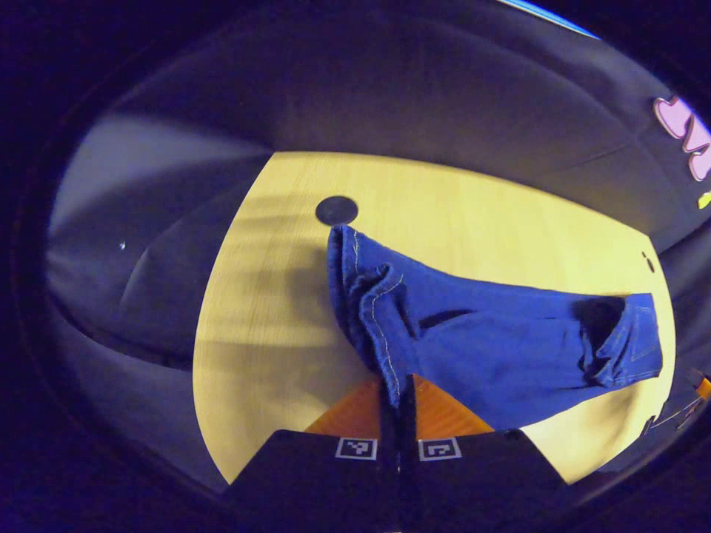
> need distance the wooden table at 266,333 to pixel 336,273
~10.7 centimeters.
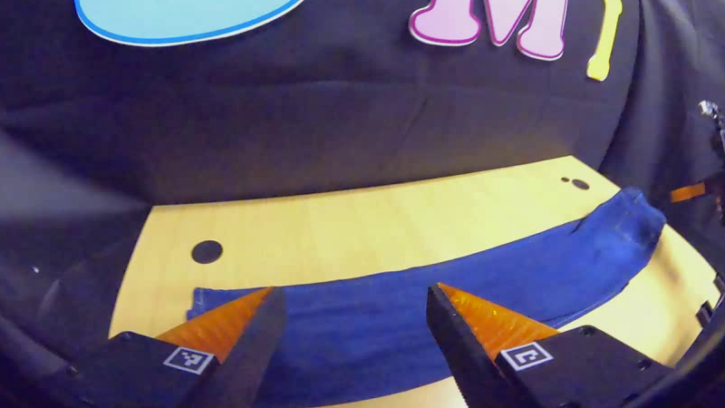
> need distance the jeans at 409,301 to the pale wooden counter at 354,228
~17.0 centimeters.
